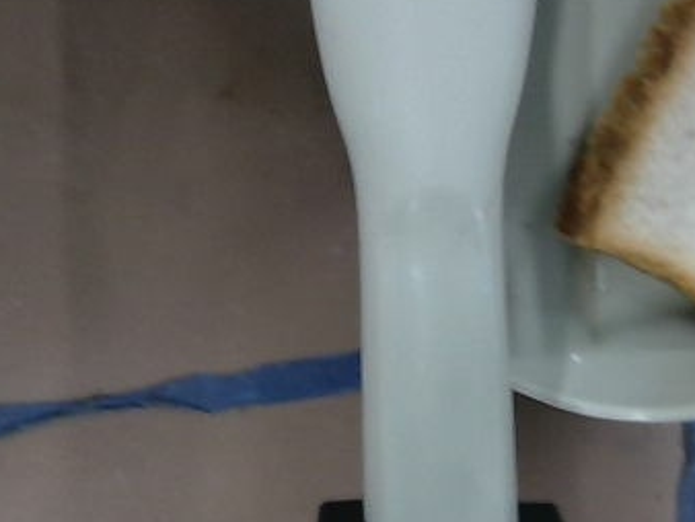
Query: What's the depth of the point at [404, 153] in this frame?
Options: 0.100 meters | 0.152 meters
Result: 0.152 meters
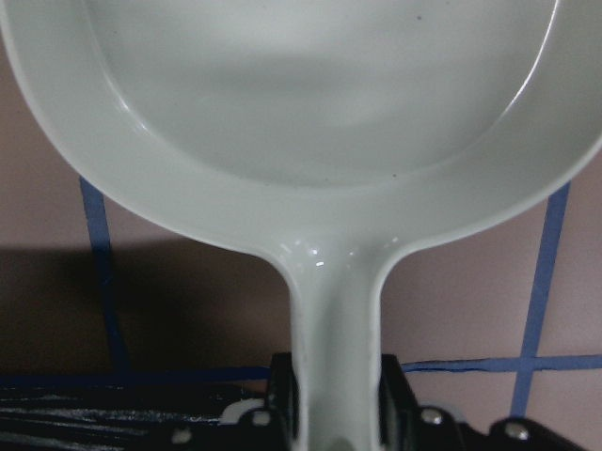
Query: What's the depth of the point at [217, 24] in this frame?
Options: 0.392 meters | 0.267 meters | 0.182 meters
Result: 0.182 meters
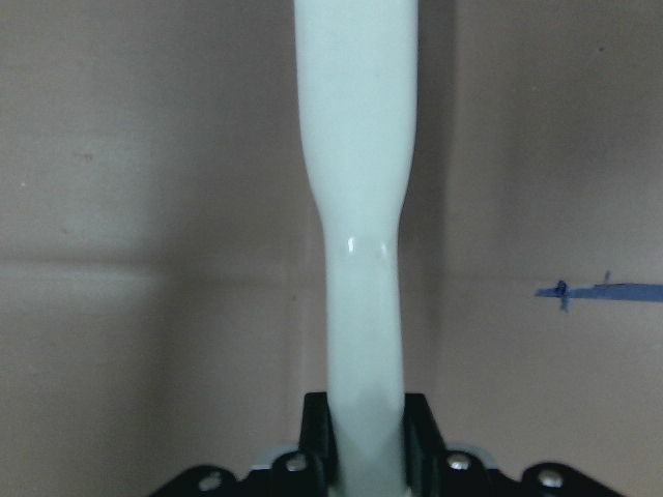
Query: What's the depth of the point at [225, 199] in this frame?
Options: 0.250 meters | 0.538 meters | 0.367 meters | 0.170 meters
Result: 0.250 meters
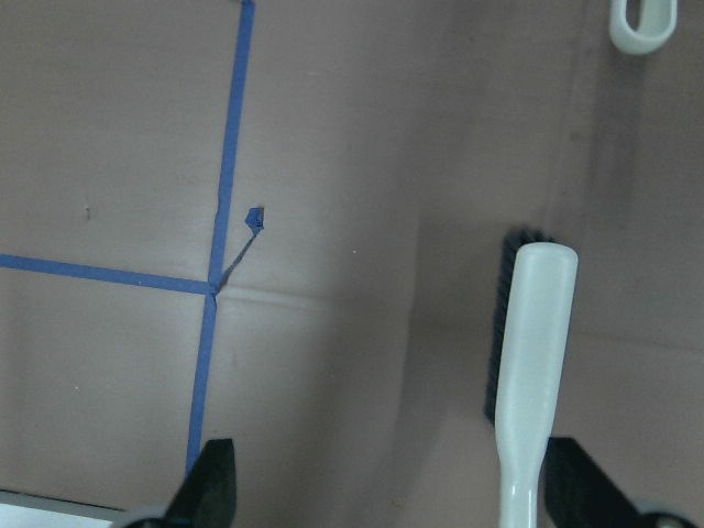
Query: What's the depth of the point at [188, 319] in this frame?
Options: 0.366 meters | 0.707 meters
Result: 0.366 meters
